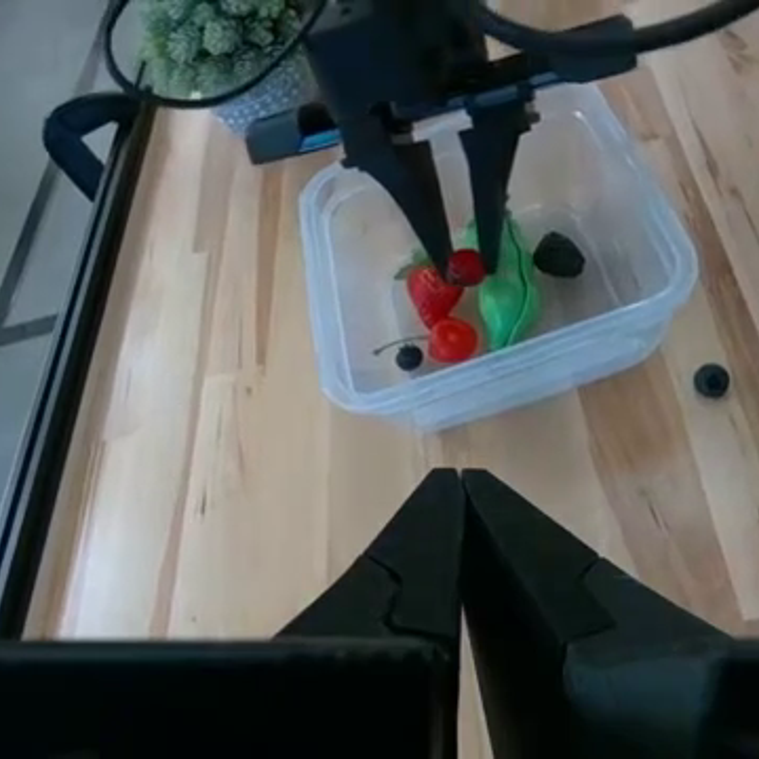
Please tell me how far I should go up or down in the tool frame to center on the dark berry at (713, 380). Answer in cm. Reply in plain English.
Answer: The gripper should go 4.8 centimetres down.
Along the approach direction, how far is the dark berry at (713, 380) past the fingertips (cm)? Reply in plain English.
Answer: 19.6 centimetres more.
